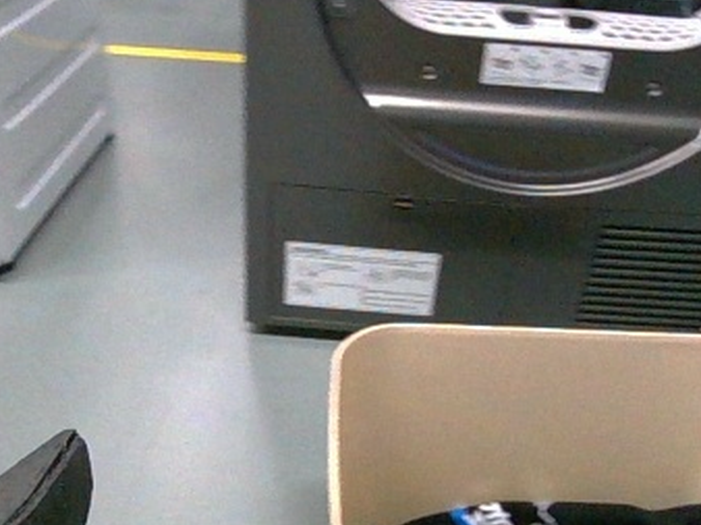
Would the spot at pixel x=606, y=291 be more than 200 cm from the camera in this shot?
No

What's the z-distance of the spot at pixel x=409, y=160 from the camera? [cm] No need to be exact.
Roughly 91 cm

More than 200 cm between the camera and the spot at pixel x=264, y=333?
No

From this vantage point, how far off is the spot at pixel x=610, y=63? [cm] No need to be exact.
Roughly 86 cm

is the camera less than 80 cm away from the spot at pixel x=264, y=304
No

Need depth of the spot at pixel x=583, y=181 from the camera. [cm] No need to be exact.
Roughly 91 cm

